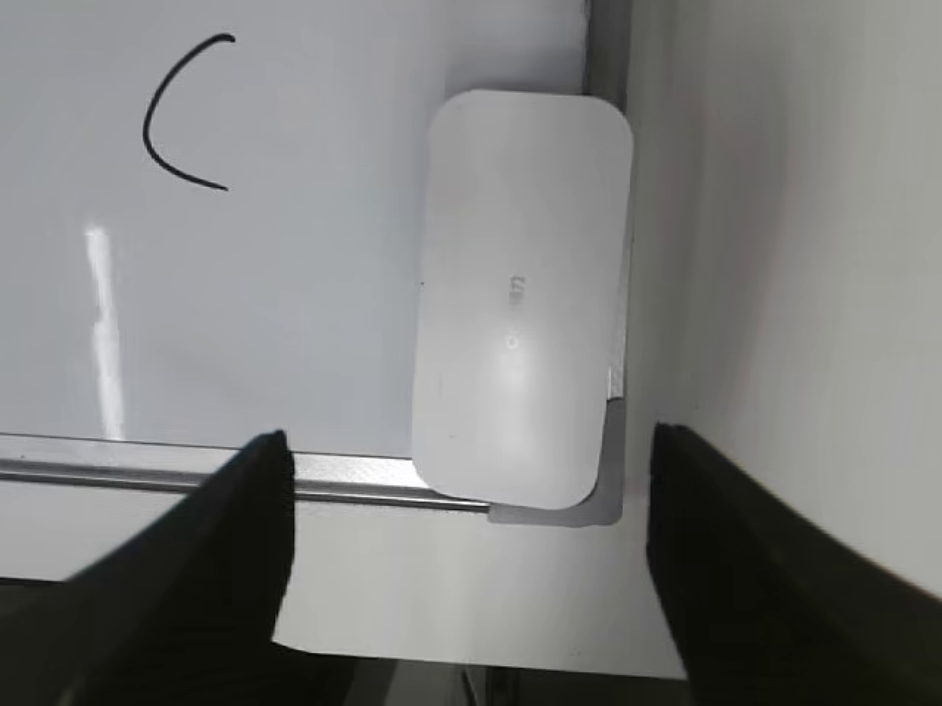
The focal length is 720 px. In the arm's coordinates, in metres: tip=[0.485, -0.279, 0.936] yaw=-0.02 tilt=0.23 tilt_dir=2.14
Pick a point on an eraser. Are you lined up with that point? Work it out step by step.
Eraser: at (518, 294)
Where the gripper would land: (507, 320)
Gap right in the picture ≈ 0.004 m
Gap up in the picture ≈ 0.008 m
Picture right, in the arm's axes = (cos(yaw), sin(yaw)) = (cos(-0.02), sin(-0.02)) = (1.000, -0.020)
Picture up, in the arm's axes = (-sin(yaw), cos(yaw)) = (0.020, 1.000)
Move = gap right × picture right + gap up × picture up = 0.004 × (1.000, -0.020) + 0.008 × (0.020, 1.000) = (0.004, 0.008) m
New position = tip + move = (0.485, -0.279) + (0.004, 0.008) = (0.489, -0.271) m
Length of the move = √(0.004² + 0.008²) = 0.009 m
Lined up (within 0.02 m)? 0.009 < 0.02, so yes
